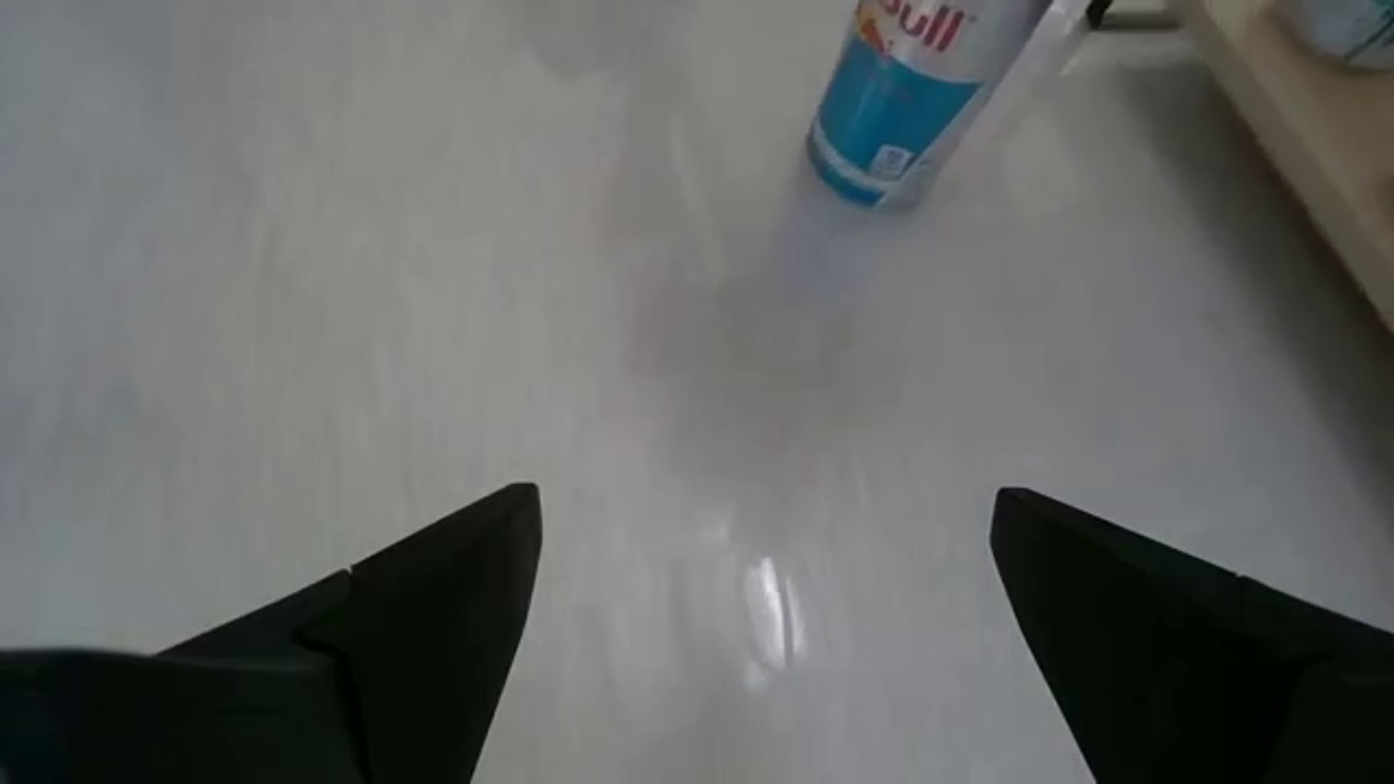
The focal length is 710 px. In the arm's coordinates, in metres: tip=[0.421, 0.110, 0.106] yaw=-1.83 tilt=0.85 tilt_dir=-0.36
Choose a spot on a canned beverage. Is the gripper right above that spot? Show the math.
Canned beverage: pixel (931, 51)
Going straight down, the gripper lands at: (699, 632)
Gap right in the image ≈ 0.057 m
Gap up in the image ≈ 0.153 m
Image right, in the arm's axes = (cos(yaw), sin(yaw)) = (cos(-1.83), sin(-1.83)) = (-0.256, -0.967)
Image up, in the arm's axes = (-sin(yaw), cos(yaw)) = (0.967, -0.256)
Move = gap right × image right + gap up × image up = 0.057 × (-0.256, -0.967) + 0.153 × (0.967, -0.256) = (0.133, -0.094) m
Goal = tip + move = (0.421, 0.110) + (0.133, -0.094) = (0.554, 0.016) m
Distance to move = √(0.133² + (-0.094)²) = 0.163 m
Lined up (within 0.02 m)? 0.163 ≥ 0.02, so no
